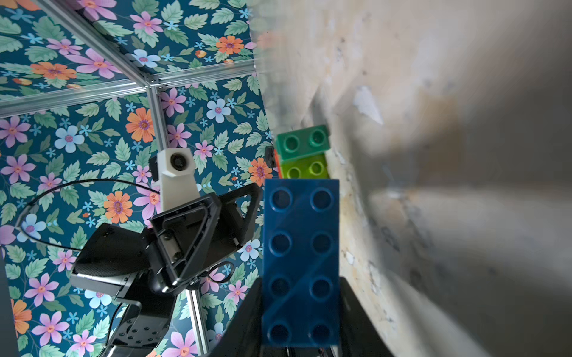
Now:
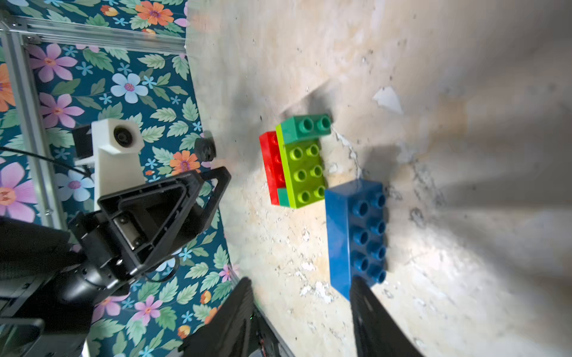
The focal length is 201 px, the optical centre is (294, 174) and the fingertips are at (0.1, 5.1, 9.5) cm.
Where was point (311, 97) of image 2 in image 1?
[312, 105]
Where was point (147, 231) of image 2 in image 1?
[184, 248]
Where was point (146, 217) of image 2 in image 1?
[186, 234]
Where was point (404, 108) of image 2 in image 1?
[383, 115]
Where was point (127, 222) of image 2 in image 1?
[171, 238]
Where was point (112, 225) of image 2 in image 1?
[159, 241]
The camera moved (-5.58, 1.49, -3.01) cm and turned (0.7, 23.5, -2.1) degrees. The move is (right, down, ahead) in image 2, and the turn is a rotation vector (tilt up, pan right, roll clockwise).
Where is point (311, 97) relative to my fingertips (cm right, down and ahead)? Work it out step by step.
Match in image 1: (312, 105)
Lens distortion: small
Without the rotation = (312, 105) rotated by (-0.7, -23.5, 2.1) degrees = (230, 104)
Disparity in x = 230 - 311 = -81 px
Pixels from centre = 230 - 294 = -64 px
Depth = (focal length * move right - pixels from centre * move ahead) / disparity = (201 * (-5.58) - (-64) * (-3.01)) / (-81) = (-1121.58 - 192.64) / (-81) = -1314.22 / (-81) = 16.2 cm
Right of the camera: about 1.3 cm
Down from the camera: about -5.8 cm
Offset = (right, down, depth) - fingertips = (1.3, -5.8, 16.2) - (0.1, 5.1, 9.5) = (1.2, -10.9, 6.7) cm
Between the fingers? no
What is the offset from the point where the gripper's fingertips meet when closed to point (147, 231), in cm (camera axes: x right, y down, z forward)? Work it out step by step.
Match in image 1: (184, 248)
Lens distortion: small
Without the rotation = (184, 248) rotated by (-0.7, -23.5, 2.1) degrees = (29, 276)
Disparity in x = 29 - 147 = -118 px
Pixels from centre = 29 - 294 = -265 px
Depth = (focal length * move right - pixels from centre * move ahead) / disparity = (201 * (-5.58) - (-265) * (-3.01)) / (-118) = (-1121.58 - 797.65) / (-118) = -1919.23 / (-118) = 16.3 cm
Right of the camera: about -12.0 cm
Down from the camera: about 4.4 cm
Offset = (right, down, depth) - fingertips = (-12.0, 4.4, 16.3) - (0.1, 5.1, 9.5) = (-12.1, -0.7, 6.8) cm
Between the fingers? no
